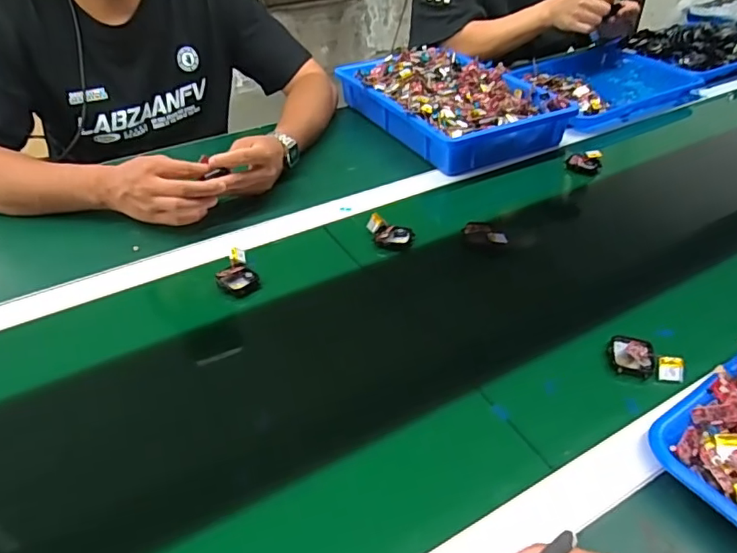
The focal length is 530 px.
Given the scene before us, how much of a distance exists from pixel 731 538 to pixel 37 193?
2.576 ft

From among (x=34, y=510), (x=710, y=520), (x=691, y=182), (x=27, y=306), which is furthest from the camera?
(x=691, y=182)

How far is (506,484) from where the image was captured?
1.319ft

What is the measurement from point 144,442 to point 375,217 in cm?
51.0

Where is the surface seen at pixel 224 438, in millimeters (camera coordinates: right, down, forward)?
(-240, 270, 879)

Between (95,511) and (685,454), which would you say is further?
(95,511)

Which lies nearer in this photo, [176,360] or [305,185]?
[305,185]

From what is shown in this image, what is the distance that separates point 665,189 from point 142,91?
1.74 m

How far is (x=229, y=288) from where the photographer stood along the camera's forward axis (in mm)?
574

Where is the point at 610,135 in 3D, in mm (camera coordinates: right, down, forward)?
(418, -243, 921)

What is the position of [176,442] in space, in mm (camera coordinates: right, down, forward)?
(-306, 265, 842)

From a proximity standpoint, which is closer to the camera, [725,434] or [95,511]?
[725,434]

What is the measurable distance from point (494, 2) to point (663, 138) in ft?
3.38

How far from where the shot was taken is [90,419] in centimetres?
77.3

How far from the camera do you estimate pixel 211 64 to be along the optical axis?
0.89 meters

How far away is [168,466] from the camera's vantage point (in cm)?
82.7

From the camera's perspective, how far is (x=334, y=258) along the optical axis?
631 millimetres

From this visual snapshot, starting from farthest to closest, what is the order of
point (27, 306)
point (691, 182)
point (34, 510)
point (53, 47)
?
point (691, 182)
point (53, 47)
point (34, 510)
point (27, 306)

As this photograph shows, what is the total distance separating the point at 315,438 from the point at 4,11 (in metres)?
0.71

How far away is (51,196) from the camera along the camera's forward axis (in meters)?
0.67

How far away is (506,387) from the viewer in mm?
474

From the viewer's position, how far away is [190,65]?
875mm

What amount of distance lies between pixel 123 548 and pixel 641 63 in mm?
1247
